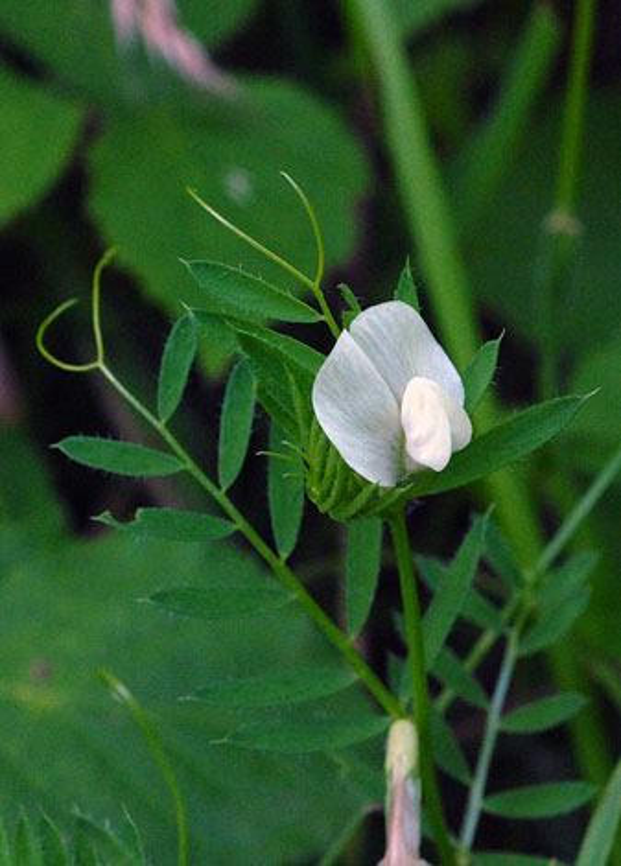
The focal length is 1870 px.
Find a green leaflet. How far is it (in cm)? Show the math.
Position in the image: (502, 444)
Edge pixels: (413, 494), (586, 398)
Span in the image = √((586 - 413)² + (494 - 398)²) = 198 px
Real span ≈ 1.9 cm
Distance from the camera = focal length × real span / span in the image = 1870 × 1.9 / 198 = 17.9 cm
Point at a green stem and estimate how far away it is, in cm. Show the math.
Position in the image: (269, 557)
Edge pixels: (104, 365), (402, 715)
Span in the image = √((402 - 104)² + (715 - 365)²) = 460 px
Real span ≈ 4.9 cm
Distance from the camera = focal length × real span / span in the image = 1870 × 4.9 / 460 = 19.9 cm
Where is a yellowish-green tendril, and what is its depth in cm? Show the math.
Position in the image: (273, 258)
Edge pixels: (188, 187), (339, 330)
Span in the image = √((339 - 188)² + (330 - 187)²) = 208 px
Real span ≈ 2.0 cm
Distance from the camera = focal length × real span / span in the image = 1870 × 2.0 / 208 = 18.0 cm
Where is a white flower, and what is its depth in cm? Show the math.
Position in the image: (391, 397)
Edge pixels: (371, 308), (408, 474)
Span in the image = √((408 - 371)² + (474 - 308)²) = 170 px
Real span ≈ 1.5 cm
Distance from the camera = focal length × real span / span in the image = 1870 × 1.5 / 170 = 16.5 cm
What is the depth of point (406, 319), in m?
0.169
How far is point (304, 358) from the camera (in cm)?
18.0
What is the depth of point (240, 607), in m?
0.208
